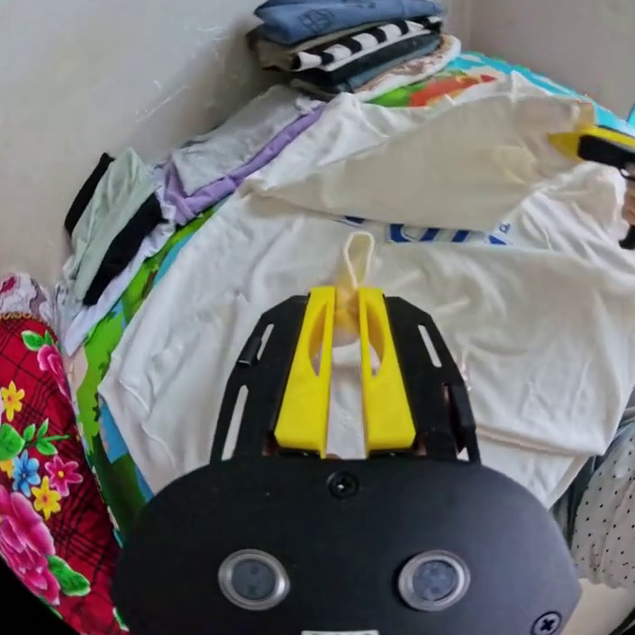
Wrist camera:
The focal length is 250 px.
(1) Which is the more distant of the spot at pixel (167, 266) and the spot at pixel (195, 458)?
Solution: That would be the spot at pixel (167, 266).
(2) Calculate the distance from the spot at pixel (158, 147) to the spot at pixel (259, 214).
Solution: Just about 50.9 cm.
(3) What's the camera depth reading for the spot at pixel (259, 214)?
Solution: I'd say 38.7 cm.
